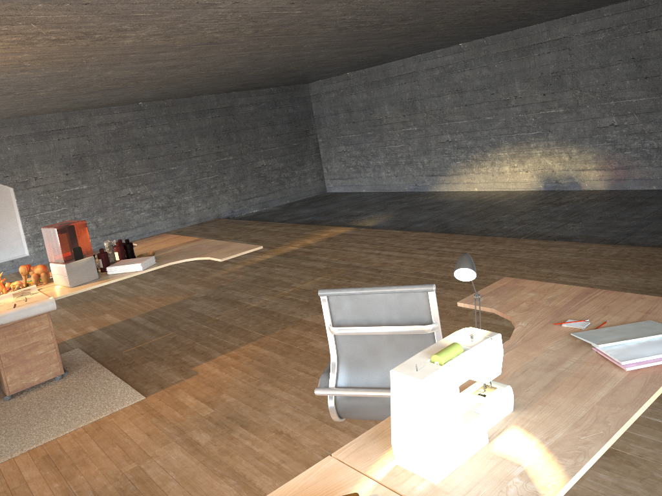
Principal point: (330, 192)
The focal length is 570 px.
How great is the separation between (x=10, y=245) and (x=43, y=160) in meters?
1.55

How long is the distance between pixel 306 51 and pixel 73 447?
5.23m

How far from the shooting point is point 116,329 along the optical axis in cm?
544

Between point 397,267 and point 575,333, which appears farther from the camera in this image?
point 397,267

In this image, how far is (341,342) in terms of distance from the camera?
216 cm

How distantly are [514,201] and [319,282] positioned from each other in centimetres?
415

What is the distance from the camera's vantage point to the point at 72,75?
5898 mm

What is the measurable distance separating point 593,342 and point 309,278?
4.37 metres

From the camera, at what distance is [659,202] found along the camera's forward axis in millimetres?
7134

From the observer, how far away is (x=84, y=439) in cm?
341

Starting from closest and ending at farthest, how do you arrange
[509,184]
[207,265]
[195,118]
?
1. [207,265]
2. [509,184]
3. [195,118]

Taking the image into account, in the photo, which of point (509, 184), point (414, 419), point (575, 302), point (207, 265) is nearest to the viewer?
point (414, 419)

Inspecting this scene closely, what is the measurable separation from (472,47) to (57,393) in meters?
8.09

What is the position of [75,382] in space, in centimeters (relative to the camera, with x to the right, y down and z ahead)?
(-193, 143, 431)

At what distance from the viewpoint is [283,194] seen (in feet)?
42.1

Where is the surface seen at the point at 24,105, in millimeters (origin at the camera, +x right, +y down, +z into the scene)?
(-4256, -1209, 7918)

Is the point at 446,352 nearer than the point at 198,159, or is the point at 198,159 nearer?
the point at 446,352

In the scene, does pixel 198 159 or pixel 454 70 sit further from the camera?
pixel 198 159

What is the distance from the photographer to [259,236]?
29.6 ft

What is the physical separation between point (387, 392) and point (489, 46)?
838cm

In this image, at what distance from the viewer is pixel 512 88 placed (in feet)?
30.4

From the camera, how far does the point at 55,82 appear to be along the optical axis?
620 centimetres

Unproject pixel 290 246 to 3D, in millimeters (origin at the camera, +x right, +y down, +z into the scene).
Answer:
(-557, 741, 7860)
